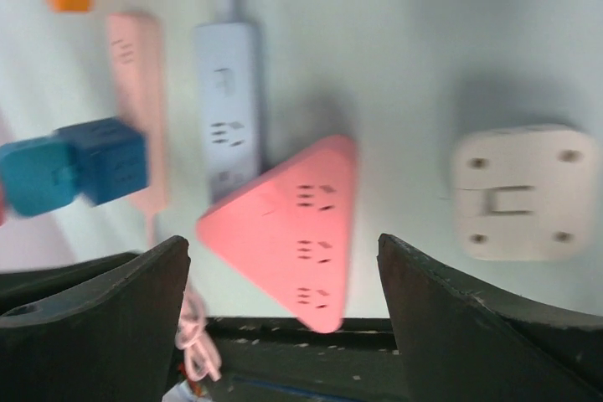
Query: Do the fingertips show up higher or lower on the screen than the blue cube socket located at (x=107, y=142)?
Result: lower
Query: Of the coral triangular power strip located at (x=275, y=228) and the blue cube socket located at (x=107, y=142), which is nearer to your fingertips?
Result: coral triangular power strip
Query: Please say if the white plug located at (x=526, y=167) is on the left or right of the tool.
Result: right
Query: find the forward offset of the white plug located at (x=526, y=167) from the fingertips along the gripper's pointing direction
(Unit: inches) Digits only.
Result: 1.5
